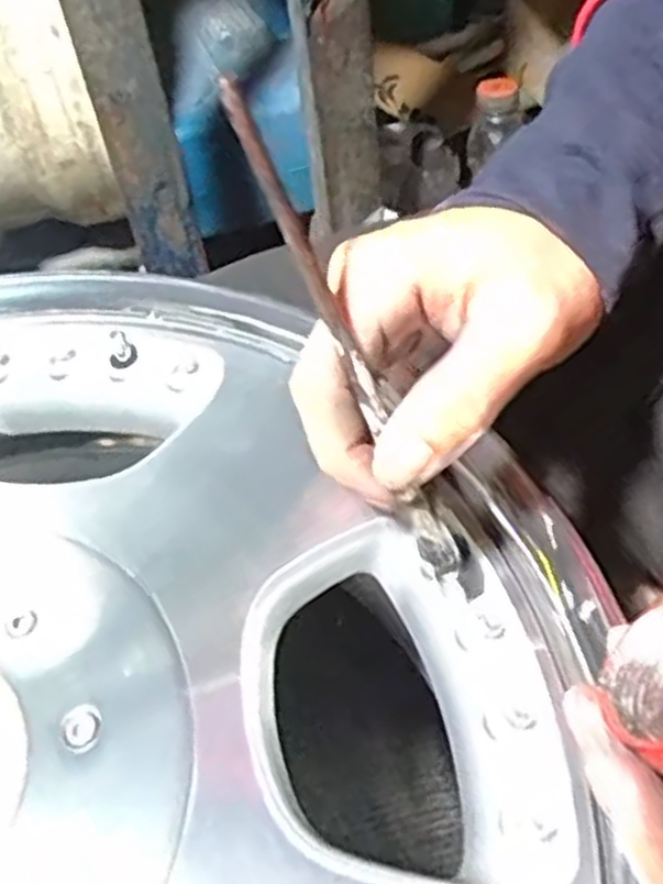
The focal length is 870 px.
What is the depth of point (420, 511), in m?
0.254
